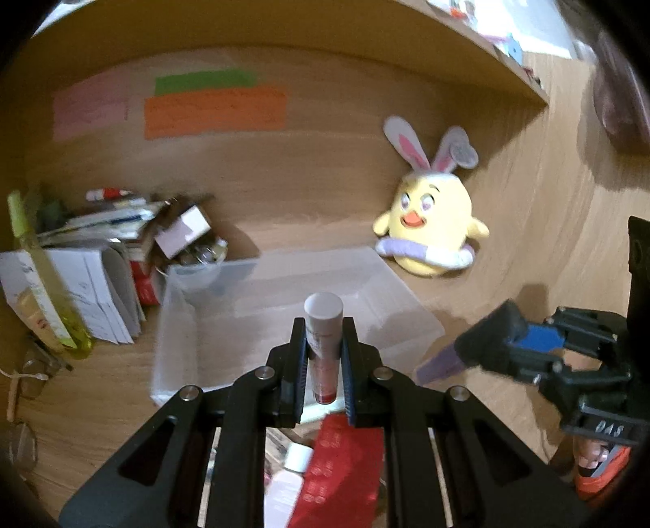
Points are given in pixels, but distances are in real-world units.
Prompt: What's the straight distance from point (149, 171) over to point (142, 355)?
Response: 252 mm

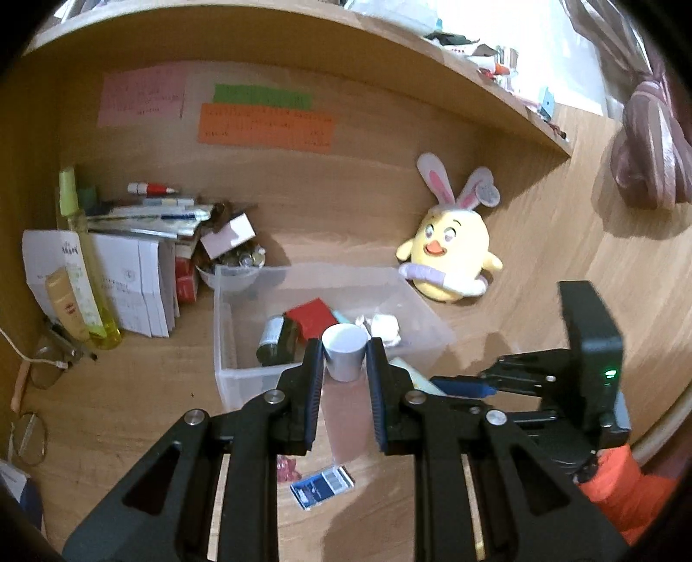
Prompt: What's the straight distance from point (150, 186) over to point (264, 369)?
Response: 323 mm

